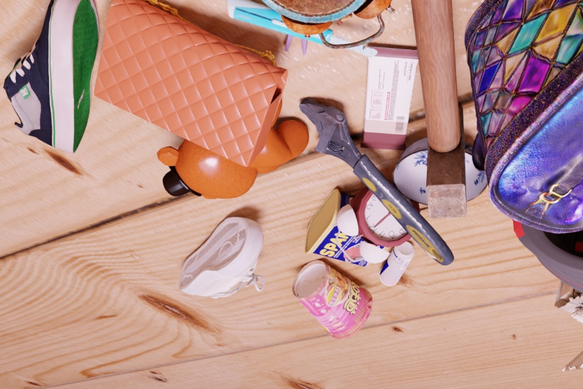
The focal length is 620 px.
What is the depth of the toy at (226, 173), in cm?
71.2
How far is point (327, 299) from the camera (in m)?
0.950
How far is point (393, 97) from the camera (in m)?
0.681
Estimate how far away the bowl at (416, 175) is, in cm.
74.5
